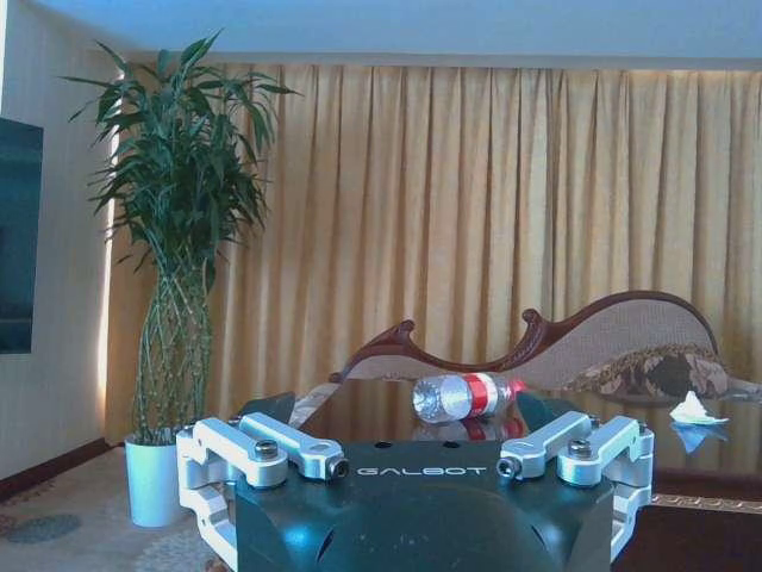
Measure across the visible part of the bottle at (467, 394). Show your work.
True span ≈ 6.3 cm
Opposite edges: (466, 373), (470, 418)
Apparent span = √((470 − 466)² + (418 − 373)²) = 45 px
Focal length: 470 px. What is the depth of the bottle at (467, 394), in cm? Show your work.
Depth = focal length × true span / apparent span = 470 × 6.3 / 45 = 65.8 cm
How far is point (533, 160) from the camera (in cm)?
257.4
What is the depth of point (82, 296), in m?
2.520
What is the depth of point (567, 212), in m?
2.603
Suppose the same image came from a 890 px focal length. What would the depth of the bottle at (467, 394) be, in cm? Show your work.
Depth = focal length × true span / apparent span = 890 × 6.3 / 45 = 124.6 cm
